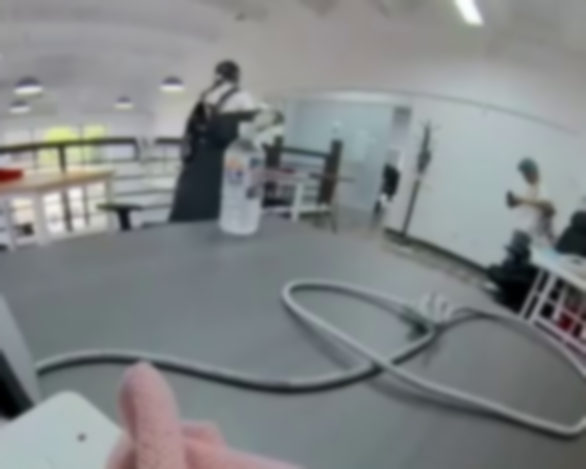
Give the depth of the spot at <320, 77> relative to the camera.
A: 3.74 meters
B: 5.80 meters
B: 5.80 meters

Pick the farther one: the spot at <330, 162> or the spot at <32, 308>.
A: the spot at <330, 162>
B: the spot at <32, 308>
A: the spot at <330, 162>

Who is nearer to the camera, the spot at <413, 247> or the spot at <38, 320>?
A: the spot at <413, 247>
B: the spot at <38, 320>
B: the spot at <38, 320>

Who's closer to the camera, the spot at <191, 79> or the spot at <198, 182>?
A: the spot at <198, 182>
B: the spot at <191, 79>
A: the spot at <198, 182>

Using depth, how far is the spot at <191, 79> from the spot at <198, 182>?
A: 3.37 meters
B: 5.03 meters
B: 5.03 meters

